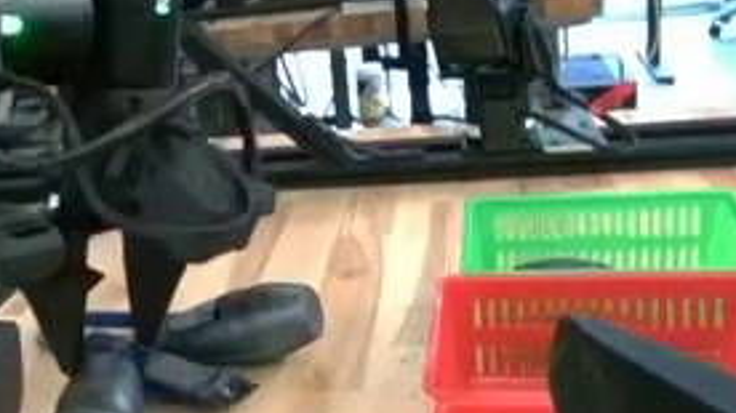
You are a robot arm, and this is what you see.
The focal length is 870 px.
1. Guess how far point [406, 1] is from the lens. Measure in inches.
69.0 inches
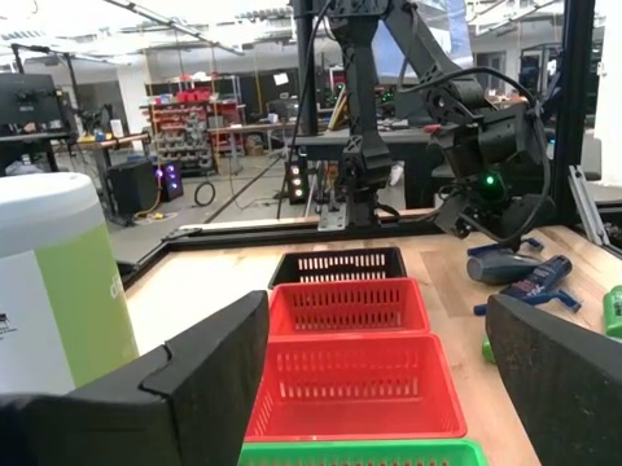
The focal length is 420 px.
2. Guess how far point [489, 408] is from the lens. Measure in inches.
14.4 inches
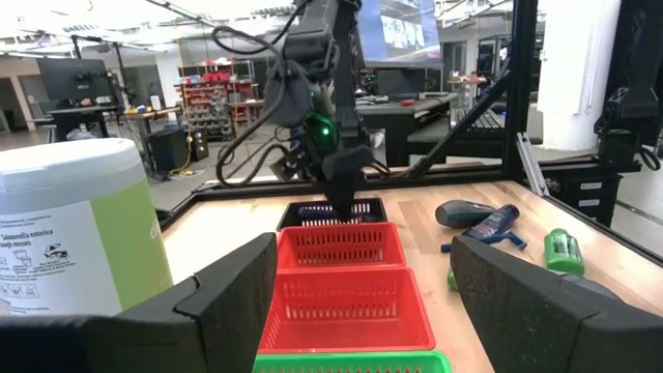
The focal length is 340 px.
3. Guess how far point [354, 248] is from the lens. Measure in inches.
19.8 inches
